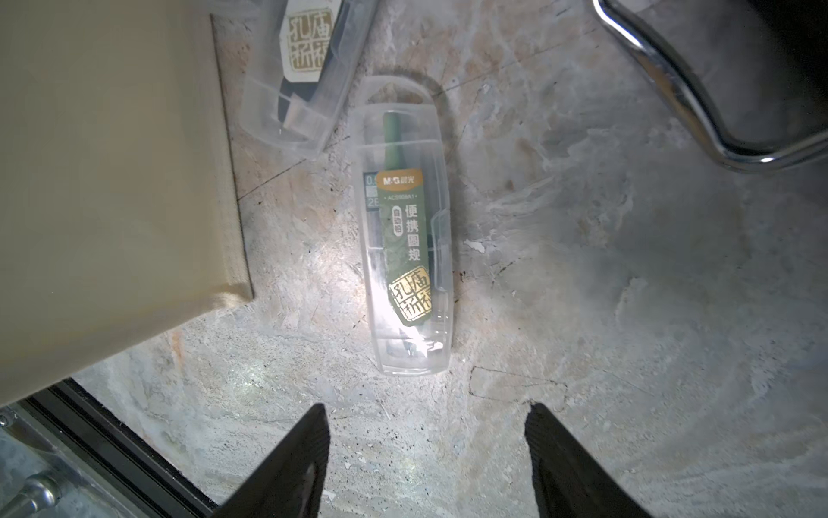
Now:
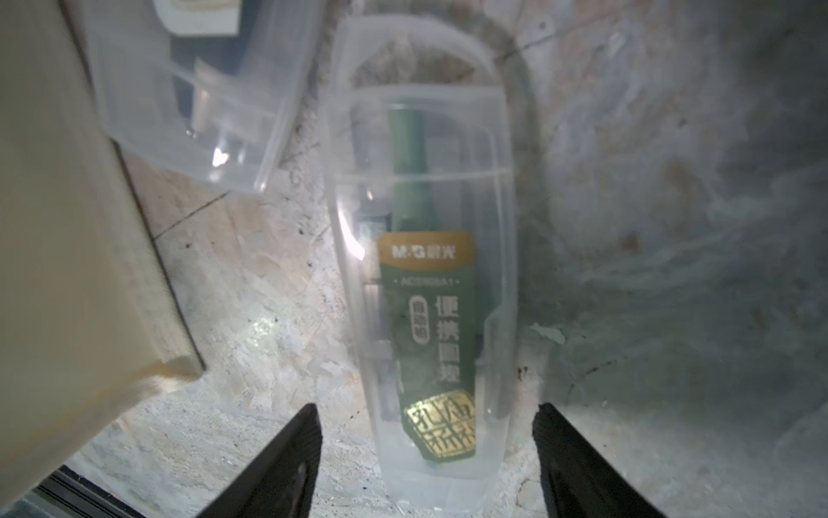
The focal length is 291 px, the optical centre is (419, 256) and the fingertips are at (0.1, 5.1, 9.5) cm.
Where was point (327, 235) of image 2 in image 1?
[347, 189]
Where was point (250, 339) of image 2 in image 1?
[289, 268]
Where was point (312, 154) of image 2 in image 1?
[342, 143]
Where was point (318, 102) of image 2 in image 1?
[348, 116]
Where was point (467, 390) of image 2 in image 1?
[424, 266]
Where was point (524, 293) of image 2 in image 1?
[457, 218]
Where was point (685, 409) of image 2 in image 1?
[559, 292]
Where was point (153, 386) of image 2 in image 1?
[222, 300]
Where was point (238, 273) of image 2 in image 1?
[289, 219]
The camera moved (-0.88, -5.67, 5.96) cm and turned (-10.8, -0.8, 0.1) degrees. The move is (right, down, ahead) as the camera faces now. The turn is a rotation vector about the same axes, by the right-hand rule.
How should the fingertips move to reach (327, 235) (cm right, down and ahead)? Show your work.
In image 1: (347, 189)
Lens distortion: small, but non-square pixels can throw off triangulation
Depth by eye: about 9.2 cm
Right of the camera = (x - centre x) * depth / focal length = (327 - 419) * 9.2 / 291 = -2.9 cm
Down from the camera = (y - centre y) * depth / focal length = (235 - 256) * 9.2 / 291 = -0.7 cm
From the fingertips = (right, down, depth) - fingertips = (-2.9, -0.7, 9.2) - (0.1, 5.1, 9.5) = (-3.0, -5.8, -0.3) cm
Between the fingers? no
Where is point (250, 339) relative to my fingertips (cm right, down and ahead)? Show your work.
In image 1: (289, 268)
Lens distortion: small
With the camera's turn undone = (289, 268) rotated by (10.8, 0.8, -0.1) degrees = (293, 213)
Shift in y = 213 - 339 = -126 px
Pixels from centre = 213 - 256 = -43 px
Depth = (focal length * move down - pixels from centre * move ahead) / shift = (291 * (-5.67) - (-43) * 5.96) / (-126) = (-1649.97 - (-256.28)) / (-126) = -1393.69 / (-126) = 11.1 cm
Right of the camera: about -6.5 cm
Down from the camera: about 2.9 cm
From the fingertips = (right, down, depth) - fingertips = (-6.5, 2.9, 11.1) - (0.1, 5.1, 9.5) = (-6.6, -2.2, 1.6) cm
Between the fingers? no
